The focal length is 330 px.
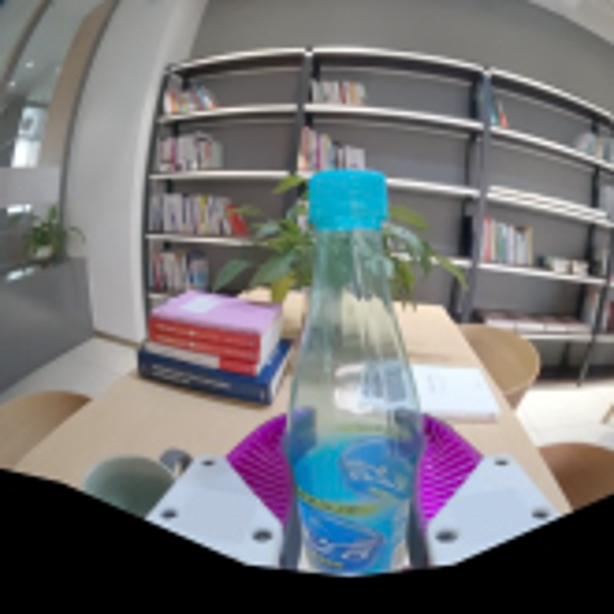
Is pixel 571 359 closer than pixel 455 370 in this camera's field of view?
No

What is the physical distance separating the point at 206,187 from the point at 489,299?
2.173 metres

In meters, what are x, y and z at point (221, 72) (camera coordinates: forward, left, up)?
(1.876, 0.705, 1.691)

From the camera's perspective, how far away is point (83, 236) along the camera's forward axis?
2017 millimetres

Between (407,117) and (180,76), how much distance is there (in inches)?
69.04

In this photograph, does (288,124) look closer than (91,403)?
No

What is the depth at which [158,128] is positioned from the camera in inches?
73.03

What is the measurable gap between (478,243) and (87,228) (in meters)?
2.770

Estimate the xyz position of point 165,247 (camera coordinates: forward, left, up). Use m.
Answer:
(2.306, 1.100, 0.432)

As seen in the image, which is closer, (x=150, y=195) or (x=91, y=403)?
(x=91, y=403)

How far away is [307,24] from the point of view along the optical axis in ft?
5.573

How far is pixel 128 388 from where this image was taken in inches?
19.02

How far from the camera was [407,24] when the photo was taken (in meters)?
1.562

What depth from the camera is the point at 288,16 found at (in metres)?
1.697

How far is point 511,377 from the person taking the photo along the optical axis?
79.3 cm

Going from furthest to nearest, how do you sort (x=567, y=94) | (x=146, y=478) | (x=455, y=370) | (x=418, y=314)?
(x=567, y=94) > (x=418, y=314) > (x=455, y=370) > (x=146, y=478)

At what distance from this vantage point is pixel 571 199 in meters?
1.659

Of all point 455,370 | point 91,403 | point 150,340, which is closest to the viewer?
point 91,403

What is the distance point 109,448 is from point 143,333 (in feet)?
7.022

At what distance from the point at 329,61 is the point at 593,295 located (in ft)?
8.256

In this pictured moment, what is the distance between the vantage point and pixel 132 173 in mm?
1866

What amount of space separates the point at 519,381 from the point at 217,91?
2.510 meters

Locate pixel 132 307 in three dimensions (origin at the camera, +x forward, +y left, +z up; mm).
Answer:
(2142, 1295, -23)
